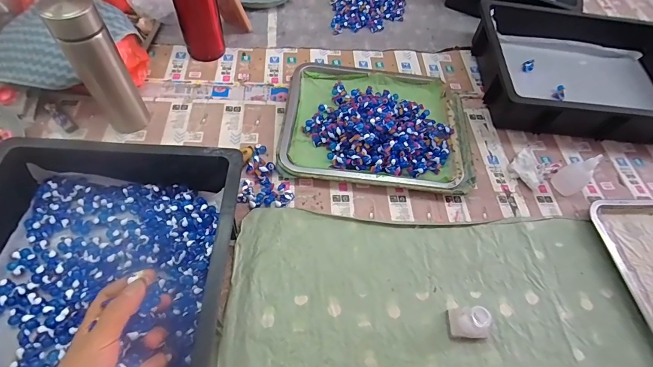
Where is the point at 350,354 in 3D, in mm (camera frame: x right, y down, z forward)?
(31, 217, 426)

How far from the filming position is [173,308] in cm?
41.7

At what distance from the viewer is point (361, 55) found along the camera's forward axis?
743 mm

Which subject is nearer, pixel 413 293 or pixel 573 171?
pixel 413 293

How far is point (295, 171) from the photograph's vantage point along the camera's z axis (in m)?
0.542

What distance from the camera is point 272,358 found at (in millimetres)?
417

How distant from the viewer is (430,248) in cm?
51.1

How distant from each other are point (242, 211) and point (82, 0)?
339 millimetres

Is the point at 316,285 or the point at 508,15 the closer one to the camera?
the point at 316,285

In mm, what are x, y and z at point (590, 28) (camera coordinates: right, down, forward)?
(475, -280, 608)

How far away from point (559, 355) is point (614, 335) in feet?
0.285

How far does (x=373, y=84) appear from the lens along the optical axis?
2.208ft

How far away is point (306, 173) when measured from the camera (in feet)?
1.771

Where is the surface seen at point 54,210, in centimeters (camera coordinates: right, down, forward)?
(-38.4, 3.8, 47.6)

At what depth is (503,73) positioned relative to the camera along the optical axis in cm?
61.0

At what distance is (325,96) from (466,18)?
17.38 inches

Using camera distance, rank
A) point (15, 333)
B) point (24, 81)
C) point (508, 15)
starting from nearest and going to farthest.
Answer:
point (15, 333) < point (24, 81) < point (508, 15)

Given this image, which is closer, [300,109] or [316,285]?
[316,285]

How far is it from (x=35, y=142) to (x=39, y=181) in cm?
6.3

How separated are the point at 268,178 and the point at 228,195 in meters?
0.129

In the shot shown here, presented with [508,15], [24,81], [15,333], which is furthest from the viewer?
[508,15]

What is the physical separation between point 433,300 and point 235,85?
0.519 meters

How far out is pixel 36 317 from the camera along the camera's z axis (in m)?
0.404
